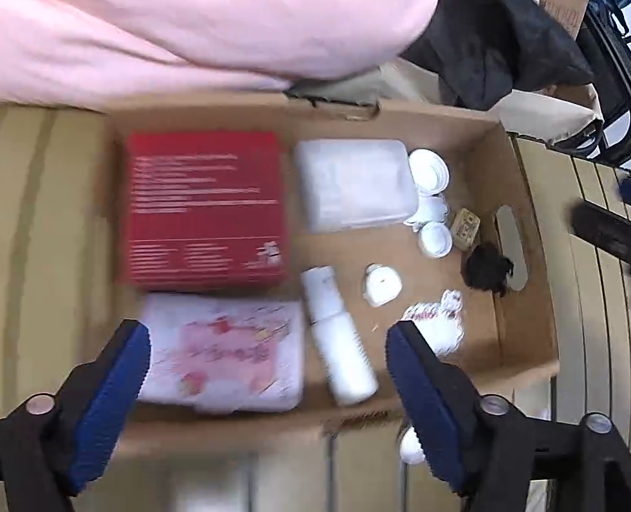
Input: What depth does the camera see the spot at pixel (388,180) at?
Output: 0.285 metres
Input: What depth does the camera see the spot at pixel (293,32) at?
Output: 0.232 metres
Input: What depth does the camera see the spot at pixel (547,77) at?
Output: 0.348 metres
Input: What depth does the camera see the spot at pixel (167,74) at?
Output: 0.243 metres
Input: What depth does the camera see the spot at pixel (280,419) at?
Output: 0.228 metres
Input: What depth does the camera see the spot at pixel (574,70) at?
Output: 0.328 metres
